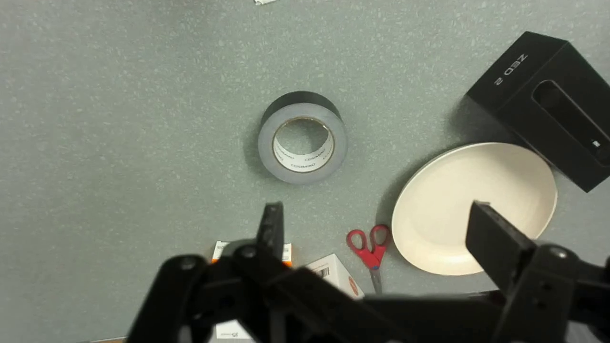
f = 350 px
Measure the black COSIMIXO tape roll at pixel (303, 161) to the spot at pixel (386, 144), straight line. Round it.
Around 5 inches.

